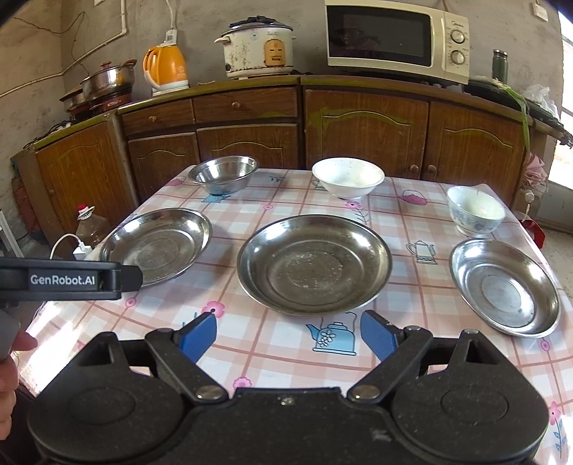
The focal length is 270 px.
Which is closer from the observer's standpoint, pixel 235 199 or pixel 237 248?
pixel 237 248

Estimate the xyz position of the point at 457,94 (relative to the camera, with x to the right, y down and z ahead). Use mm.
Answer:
(491, -456, 558)

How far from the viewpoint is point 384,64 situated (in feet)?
2.073

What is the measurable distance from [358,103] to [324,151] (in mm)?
190

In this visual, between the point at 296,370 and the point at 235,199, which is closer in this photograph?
the point at 296,370

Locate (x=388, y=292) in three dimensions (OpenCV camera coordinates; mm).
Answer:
(134, 55, 337)

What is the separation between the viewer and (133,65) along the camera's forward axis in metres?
0.882

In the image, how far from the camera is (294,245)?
1.393 feet

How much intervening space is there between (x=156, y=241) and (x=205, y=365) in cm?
27.8

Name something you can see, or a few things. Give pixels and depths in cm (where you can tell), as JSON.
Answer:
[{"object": "blue-patterned bowl", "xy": [475, 210]}, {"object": "large plate", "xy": [158, 245], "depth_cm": 44.3}, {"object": "white bowl", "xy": [348, 178], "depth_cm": 58.8}, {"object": "small plate", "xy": [505, 288], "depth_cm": 31.2}, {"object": "table", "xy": [272, 361], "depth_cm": 27.0}, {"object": "steel bowl", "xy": [224, 174]}]

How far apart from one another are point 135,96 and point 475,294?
1557mm

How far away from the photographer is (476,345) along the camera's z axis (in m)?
0.073

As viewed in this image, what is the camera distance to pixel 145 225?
46.4 cm

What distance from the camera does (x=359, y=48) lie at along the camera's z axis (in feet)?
2.045

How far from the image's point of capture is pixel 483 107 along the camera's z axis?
0.545 metres

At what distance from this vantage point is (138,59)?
3.583 ft

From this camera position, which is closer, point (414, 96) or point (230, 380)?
point (230, 380)

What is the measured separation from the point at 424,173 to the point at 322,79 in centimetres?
42.5
